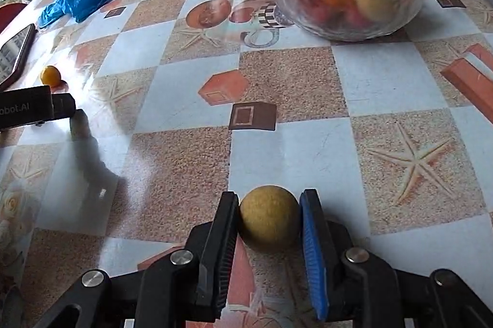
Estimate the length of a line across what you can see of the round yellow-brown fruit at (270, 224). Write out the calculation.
True size ≈ 2.6 cm
Opposite edges: (270, 185), (270, 252)
Size in the image = 252 − 185 = 67 px
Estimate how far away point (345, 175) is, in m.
0.135
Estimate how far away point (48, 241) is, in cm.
12.8
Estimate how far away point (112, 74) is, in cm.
21.6
